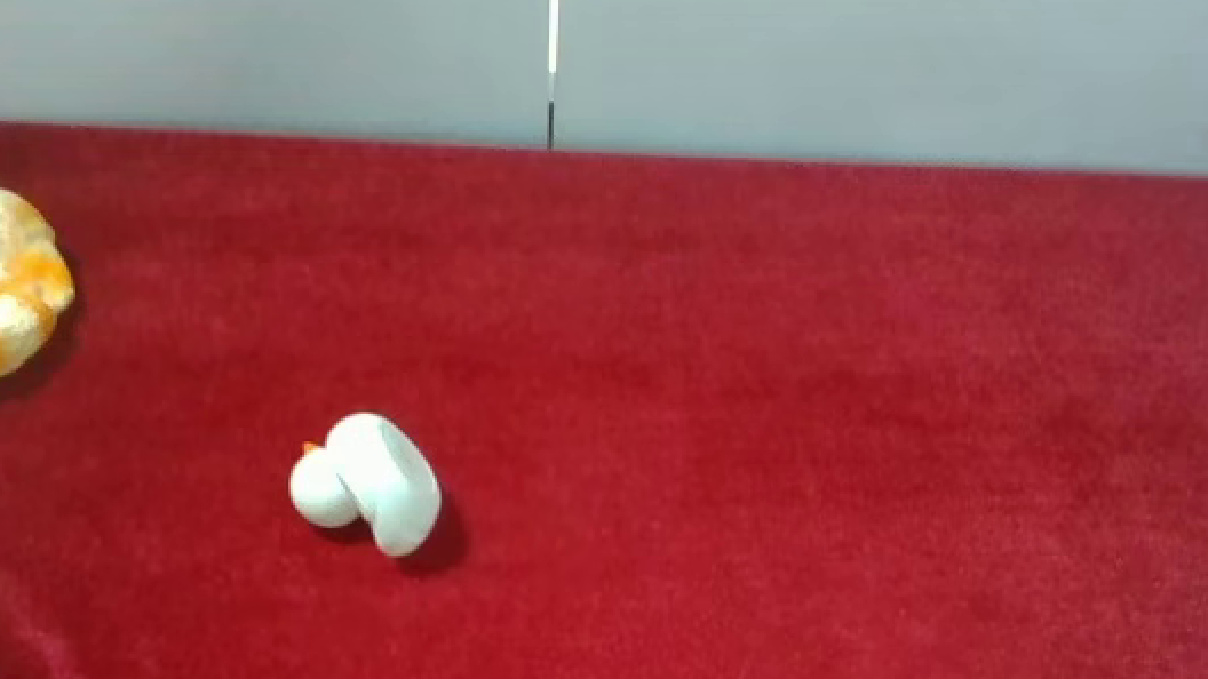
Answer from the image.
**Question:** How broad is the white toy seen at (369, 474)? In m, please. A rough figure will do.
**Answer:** around 0.04 meters

